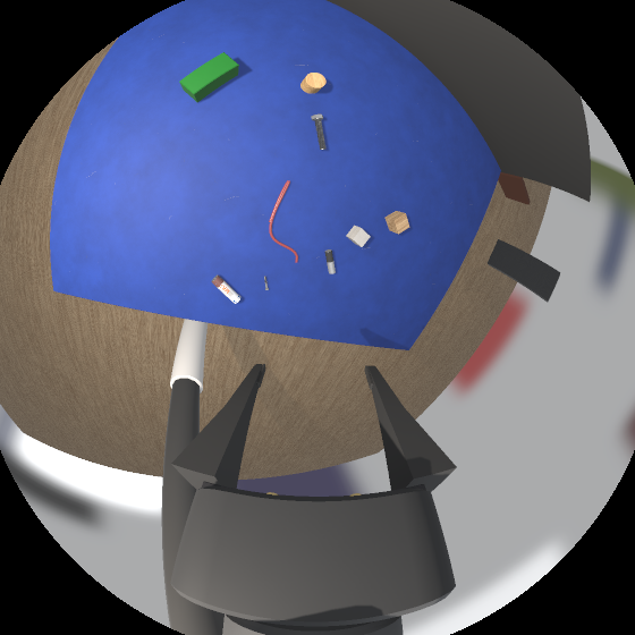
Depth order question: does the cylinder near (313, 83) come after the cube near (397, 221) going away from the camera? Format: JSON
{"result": false}
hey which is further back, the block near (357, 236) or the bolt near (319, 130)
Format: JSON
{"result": "block"}
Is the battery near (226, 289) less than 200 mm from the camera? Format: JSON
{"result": false}
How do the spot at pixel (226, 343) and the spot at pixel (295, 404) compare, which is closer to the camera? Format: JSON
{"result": "spot at pixel (226, 343)"}
